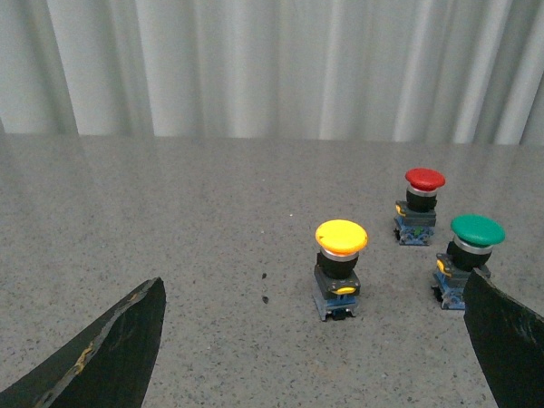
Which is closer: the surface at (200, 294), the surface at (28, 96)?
The surface at (200, 294) is the nearer one.
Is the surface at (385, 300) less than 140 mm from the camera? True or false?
False.
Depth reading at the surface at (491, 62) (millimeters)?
Roughly 618 mm.
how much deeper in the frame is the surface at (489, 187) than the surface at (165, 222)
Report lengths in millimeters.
I'd say 95 mm.
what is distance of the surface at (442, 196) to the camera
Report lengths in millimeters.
About 491 mm from the camera.
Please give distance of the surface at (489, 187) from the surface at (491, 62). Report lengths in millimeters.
roughly 249 mm
